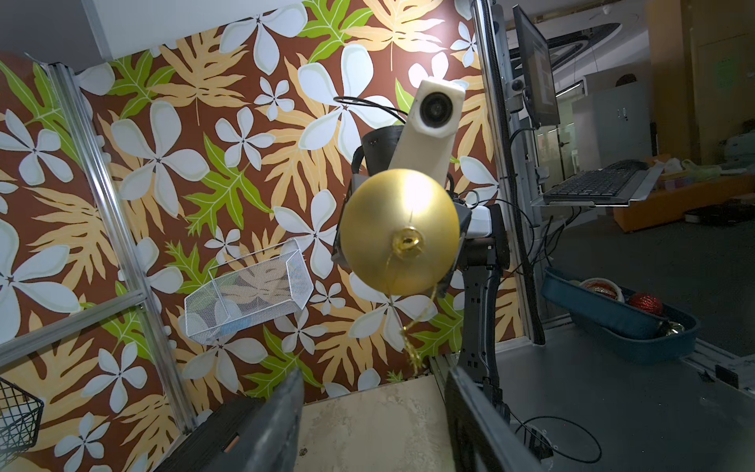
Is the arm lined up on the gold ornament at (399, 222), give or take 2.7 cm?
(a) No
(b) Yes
a

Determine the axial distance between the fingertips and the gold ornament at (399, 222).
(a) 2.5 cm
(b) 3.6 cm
b

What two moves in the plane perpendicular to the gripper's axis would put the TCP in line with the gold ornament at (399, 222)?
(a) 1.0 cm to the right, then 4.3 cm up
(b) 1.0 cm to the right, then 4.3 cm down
a

